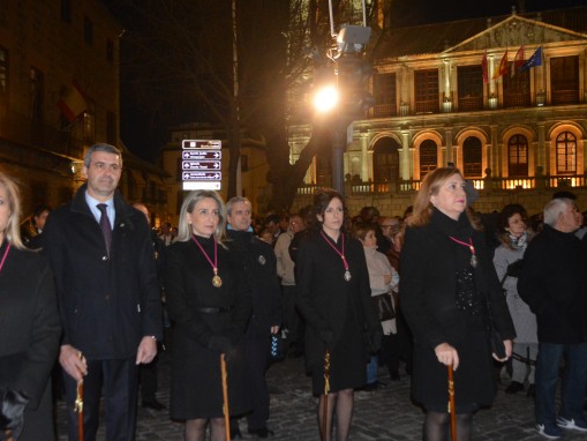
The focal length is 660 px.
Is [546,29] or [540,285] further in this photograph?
[546,29]

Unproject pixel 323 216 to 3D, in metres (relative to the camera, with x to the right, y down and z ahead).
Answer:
(0.23, -0.03, 5.23)

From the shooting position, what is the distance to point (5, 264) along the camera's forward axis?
3.15m

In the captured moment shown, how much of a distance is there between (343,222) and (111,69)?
976 inches

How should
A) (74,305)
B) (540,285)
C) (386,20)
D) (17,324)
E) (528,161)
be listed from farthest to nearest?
(528,161) > (386,20) > (540,285) > (74,305) > (17,324)

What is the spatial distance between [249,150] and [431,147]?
1659 cm

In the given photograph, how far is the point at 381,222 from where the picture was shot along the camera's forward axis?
424 inches

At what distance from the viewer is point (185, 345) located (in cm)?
433

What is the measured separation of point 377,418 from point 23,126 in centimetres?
1597

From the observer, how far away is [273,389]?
26.2 ft

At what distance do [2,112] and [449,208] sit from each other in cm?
1665

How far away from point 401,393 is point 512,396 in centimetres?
124

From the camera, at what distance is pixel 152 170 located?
116ft

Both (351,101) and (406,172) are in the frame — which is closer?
(351,101)

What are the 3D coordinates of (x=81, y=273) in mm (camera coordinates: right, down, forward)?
(-1340, 331, 4164)

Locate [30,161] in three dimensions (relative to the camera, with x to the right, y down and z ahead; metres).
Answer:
(-7.92, -1.79, 19.85)

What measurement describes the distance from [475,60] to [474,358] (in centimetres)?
5495

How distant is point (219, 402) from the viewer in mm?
4301

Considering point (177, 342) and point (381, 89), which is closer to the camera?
point (177, 342)

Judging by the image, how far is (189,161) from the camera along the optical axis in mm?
12104

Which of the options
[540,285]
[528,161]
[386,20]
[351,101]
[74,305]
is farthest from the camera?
[528,161]

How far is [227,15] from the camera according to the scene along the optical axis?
62.6 ft

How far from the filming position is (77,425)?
13.0 feet
